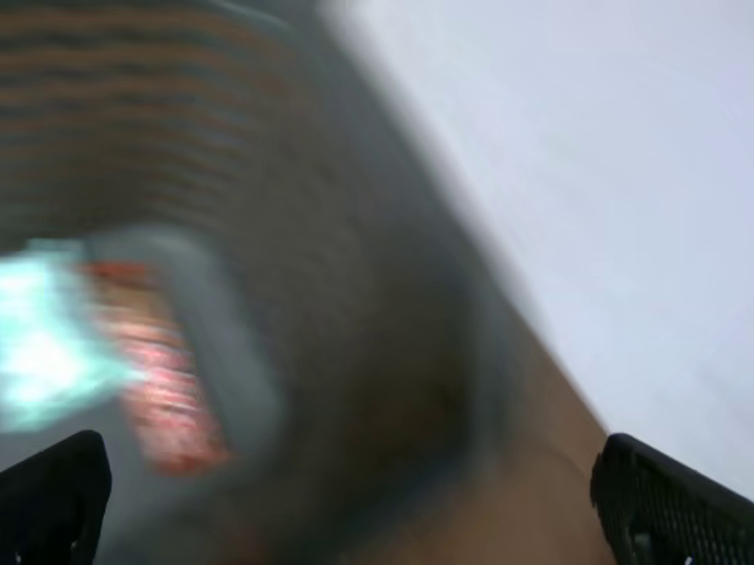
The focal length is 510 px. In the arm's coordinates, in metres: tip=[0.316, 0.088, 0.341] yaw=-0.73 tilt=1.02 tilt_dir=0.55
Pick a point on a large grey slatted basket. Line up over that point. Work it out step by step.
Large grey slatted basket: pixel (54, 118)
Where the gripper would land: (149, 533)
Error right in the picture ≈ -0.112 m
Error up in the picture ≈ 0.224 m
Picture right, in the arm's axes = (cos(yaw), sin(yaw)) = (cos(-0.73), sin(-0.73)) = (0.745, -0.667)
Picture up, in the arm's axes = (-sin(yaw), cos(yaw)) = (0.667, 0.745)
Move = error right × picture right + error up × picture up = -0.112 × (0.745, -0.667) + 0.224 × (0.667, 0.745) = (0.066, 0.242) m
Target = tip + move = (0.316, 0.088) + (0.066, 0.242) = (0.382, 0.330) m
Distance to move = √(0.066² + 0.242²) = 0.251 m
Lined up before the move (within 0.02 m)? 0.251 ≥ 0.02, so no
